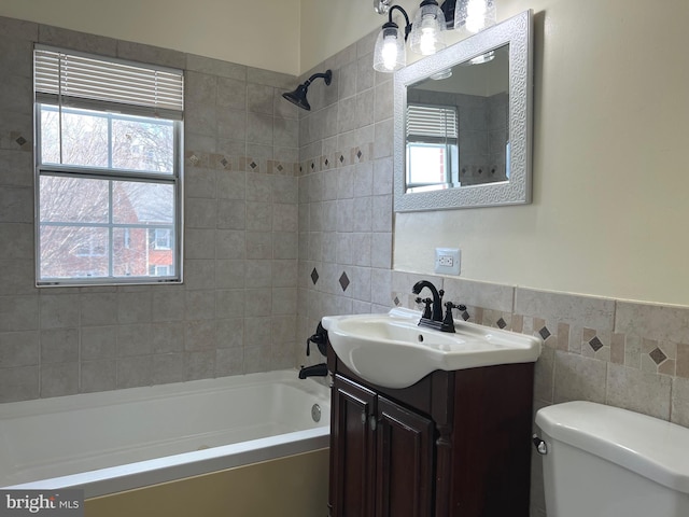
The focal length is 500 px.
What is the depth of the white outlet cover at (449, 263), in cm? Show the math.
Edge pixels: (447, 247), (447, 275)
Actual size ≈ 10.8 cm
Size in pixels = 275 - 247 = 28 px
Distance = focal length × actual size / size in pixels = 500 × 10.8 / 28 = 192.9 cm
